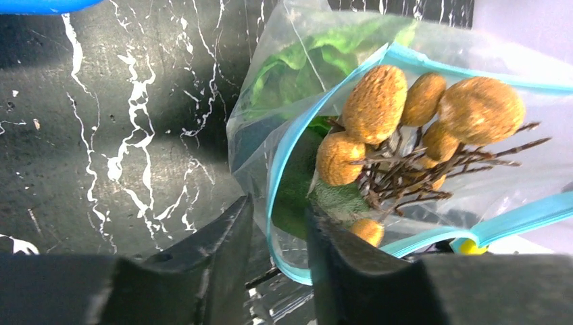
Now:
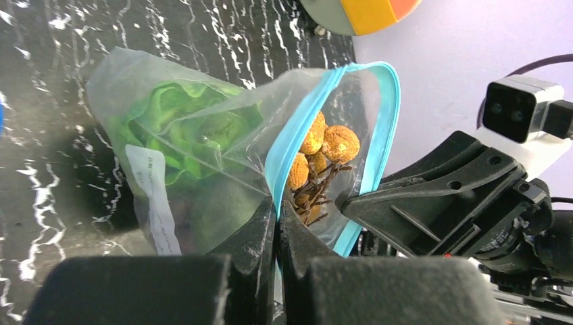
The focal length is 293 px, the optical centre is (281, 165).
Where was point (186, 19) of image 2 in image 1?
out of view
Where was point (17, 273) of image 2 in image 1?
[105, 169]
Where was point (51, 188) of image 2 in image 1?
[146, 85]
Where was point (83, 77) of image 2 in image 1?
out of view
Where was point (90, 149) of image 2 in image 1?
[191, 50]
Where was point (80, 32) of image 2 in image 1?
out of view
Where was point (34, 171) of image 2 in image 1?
[133, 61]
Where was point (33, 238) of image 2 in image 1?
[124, 136]
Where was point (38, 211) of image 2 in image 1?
[131, 107]
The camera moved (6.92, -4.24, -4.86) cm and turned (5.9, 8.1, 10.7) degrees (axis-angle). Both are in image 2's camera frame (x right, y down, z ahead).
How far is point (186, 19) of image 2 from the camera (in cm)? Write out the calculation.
Same point in image 1: out of view, so can't triangulate
Depth by eye: about 40.8 cm
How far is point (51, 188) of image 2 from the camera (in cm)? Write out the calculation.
Same point in image 1: (146, 85)
Lens distortion: small
With the camera's turn undone = (146, 85) rotated by (-5.9, -8.1, -10.7) degrees = (84, 143)
Shift in y = 143 - 188 = -45 px
Pixels from centre = 143 - 165 = -22 px
Depth = (focal length * move down - pixels from centre * move ahead) / shift = (293 * (-4.24) - (-22) * (-4.86)) / (-45) = (-1242.32 - 106.92) / (-45) = -1349.24 / (-45) = 30.0 cm
